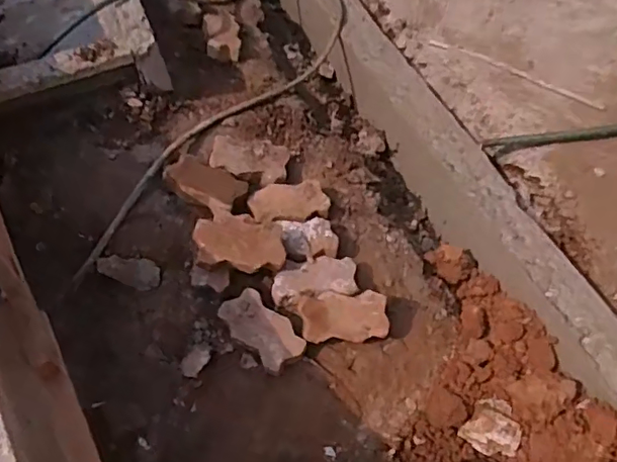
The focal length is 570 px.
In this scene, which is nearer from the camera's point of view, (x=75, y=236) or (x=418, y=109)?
(x=75, y=236)

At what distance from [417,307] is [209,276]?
55.0cm

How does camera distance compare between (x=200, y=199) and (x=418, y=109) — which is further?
(x=418, y=109)

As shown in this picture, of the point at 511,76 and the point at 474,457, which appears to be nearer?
the point at 474,457

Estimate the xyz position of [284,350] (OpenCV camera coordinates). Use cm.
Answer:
(-5.6, 28.2, 133.1)

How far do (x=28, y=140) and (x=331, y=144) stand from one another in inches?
33.45

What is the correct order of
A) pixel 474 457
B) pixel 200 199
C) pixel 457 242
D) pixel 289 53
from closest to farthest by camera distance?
pixel 474 457, pixel 200 199, pixel 457 242, pixel 289 53

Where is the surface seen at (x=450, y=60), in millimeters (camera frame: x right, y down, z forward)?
(444, -531, 1873)

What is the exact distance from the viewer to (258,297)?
1.370 m

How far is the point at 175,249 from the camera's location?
149.0 cm

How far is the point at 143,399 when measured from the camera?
130.3 cm

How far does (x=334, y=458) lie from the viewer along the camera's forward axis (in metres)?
1.286

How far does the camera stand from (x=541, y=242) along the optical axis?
156.4cm

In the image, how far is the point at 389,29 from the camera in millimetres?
2073

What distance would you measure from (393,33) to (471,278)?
0.920 meters

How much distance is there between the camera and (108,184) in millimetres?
1607

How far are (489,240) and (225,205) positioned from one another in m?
0.740

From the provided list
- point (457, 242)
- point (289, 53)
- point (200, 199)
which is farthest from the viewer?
point (289, 53)

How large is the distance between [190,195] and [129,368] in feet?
1.550

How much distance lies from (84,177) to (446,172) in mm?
1037

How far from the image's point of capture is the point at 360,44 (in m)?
2.087

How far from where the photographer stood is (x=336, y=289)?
4.635 feet

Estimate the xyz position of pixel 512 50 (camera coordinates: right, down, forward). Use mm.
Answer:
(682, -601, 2011)
